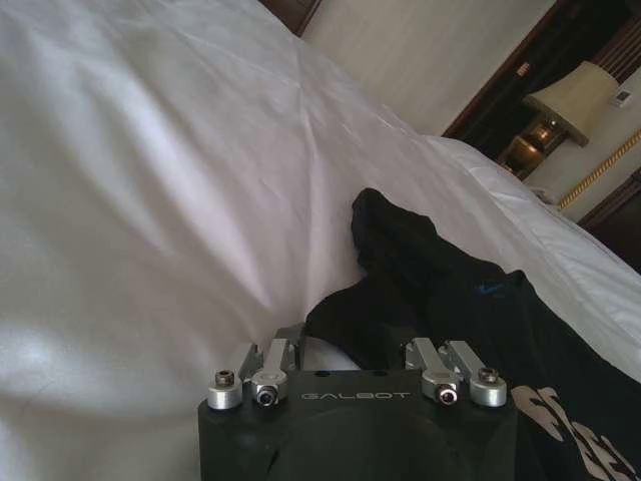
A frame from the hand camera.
1. So which is further, point (87, 29) or point (435, 199)?
From the camera's viewpoint, the farther of point (87, 29) and point (435, 199) is point (435, 199).
2. Identify the one closer to the camera: point (423, 31) or point (210, 28).
When point (423, 31) and point (210, 28) are compared by distance to the camera, the closer is point (210, 28).
3. Please tell me whether point (27, 367) or point (587, 164) is farther from the camera.
Depth comparison of point (27, 367) and point (587, 164): the farther is point (587, 164).
4. Say whether point (598, 223) is located less than 1000 millimeters from the camera that shot this. Yes or no?
No
5. dist point (87, 29) to point (27, 367)?
Point (87, 29) and point (27, 367) sit about 296 millimeters from each other.
